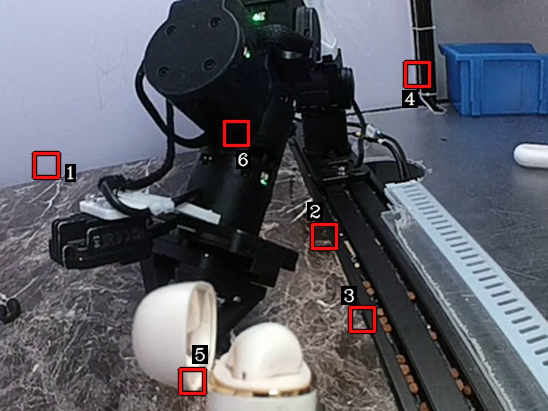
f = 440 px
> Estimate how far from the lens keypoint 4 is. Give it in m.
0.790
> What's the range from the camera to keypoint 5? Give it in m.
0.097
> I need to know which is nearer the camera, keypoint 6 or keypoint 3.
keypoint 6
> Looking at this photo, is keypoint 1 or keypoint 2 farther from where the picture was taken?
keypoint 1
